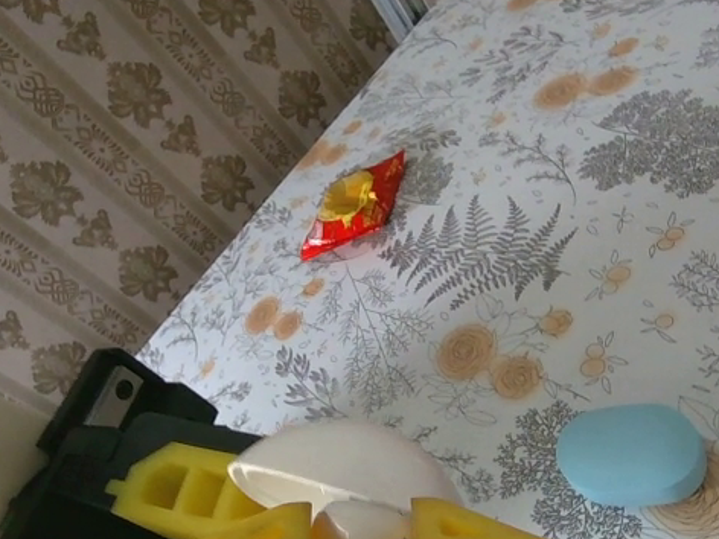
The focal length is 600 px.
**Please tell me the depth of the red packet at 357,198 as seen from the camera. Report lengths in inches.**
20.2

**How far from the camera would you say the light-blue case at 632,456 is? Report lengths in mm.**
246

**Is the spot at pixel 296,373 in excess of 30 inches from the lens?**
No.

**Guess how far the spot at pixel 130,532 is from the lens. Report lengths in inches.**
5.4

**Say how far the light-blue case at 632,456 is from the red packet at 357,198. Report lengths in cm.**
32.3

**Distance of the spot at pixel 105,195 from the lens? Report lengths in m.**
0.642

